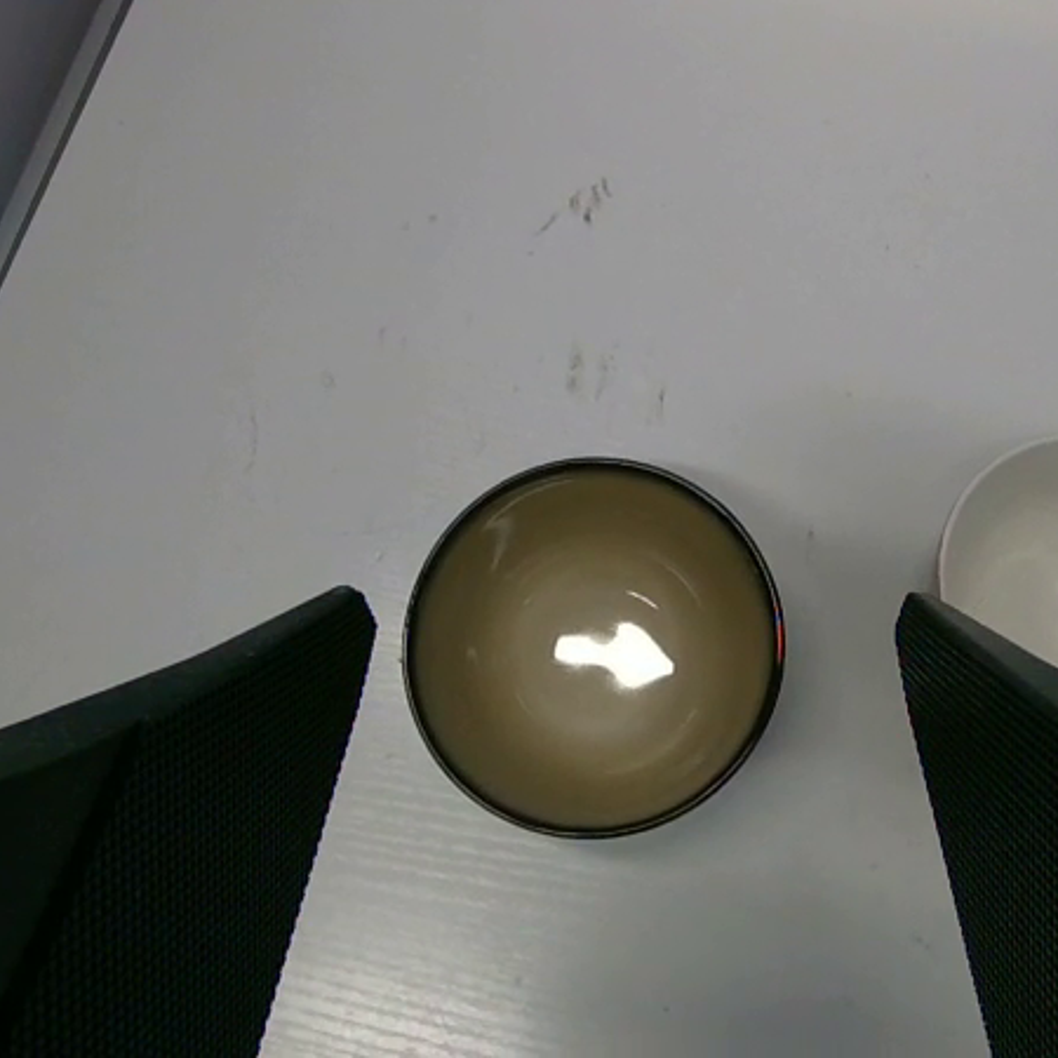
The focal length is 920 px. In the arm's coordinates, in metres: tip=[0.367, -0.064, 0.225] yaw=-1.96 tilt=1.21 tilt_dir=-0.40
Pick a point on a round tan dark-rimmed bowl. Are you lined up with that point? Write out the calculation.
Round tan dark-rimmed bowl: at (593, 628)
Going straight down, the gripper lands at: (628, 724)
Offset right in the image ≈ -0.014 m
Offset up in the image ≈ 0.034 m
Image right, in the arm's axes = (cos(yaw), sin(yaw)) = (cos(-1.96), sin(-1.96)) = (-0.379, -0.925)
Image up, in the arm's axes = (-sin(yaw), cos(yaw)) = (0.925, -0.379)
Move = offset right * image right + offset up * image up = -0.014 * (-0.379, -0.925) + 0.034 * (0.925, -0.379) = (0.037, 0.000) m
New position = tip + move = (0.367, -0.064) + (0.037, 0.000) = (0.404, -0.064) m
Length of the move = sqrt(0.037^2 + 0.000^2) = 0.037 m
Lined up (within 0.02 m)? 0.037 >= 0.02, so no
